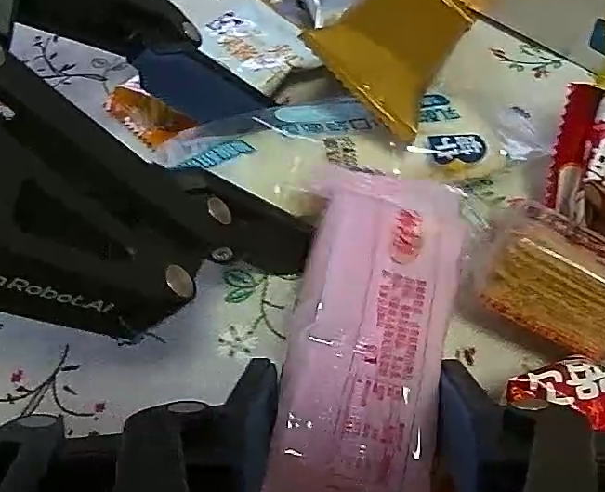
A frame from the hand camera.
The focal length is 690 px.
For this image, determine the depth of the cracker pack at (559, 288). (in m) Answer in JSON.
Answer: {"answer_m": 0.152}
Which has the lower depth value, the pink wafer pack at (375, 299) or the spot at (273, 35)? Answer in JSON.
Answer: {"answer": "pink wafer pack at (375, 299)"}
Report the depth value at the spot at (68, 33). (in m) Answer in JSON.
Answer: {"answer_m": 0.171}
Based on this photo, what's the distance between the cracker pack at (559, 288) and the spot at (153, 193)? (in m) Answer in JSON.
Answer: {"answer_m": 0.093}
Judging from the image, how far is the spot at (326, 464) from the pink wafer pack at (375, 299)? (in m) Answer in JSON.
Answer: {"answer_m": 0.035}
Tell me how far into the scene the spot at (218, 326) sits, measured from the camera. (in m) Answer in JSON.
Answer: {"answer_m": 0.186}
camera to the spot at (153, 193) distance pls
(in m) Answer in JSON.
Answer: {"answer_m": 0.135}
